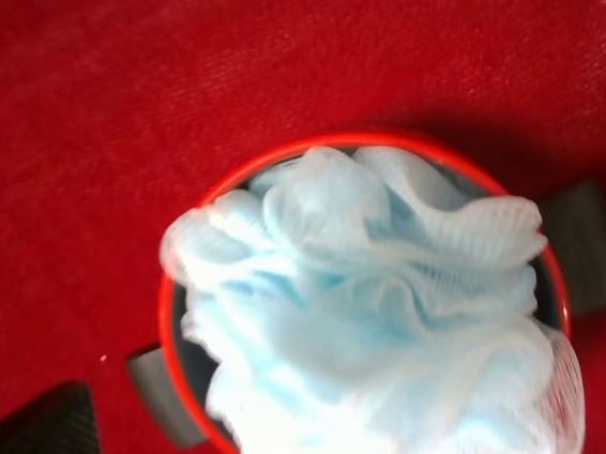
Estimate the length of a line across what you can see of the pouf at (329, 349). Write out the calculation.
Actual span ≈ 10.3 cm
Edge pixels: (213, 380), (534, 297)
Apparent span = sqrt((534 - 213)^2 + (380 - 297)^2) = 332 px
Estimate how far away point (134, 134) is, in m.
0.288
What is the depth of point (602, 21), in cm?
25.1
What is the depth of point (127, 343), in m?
0.323
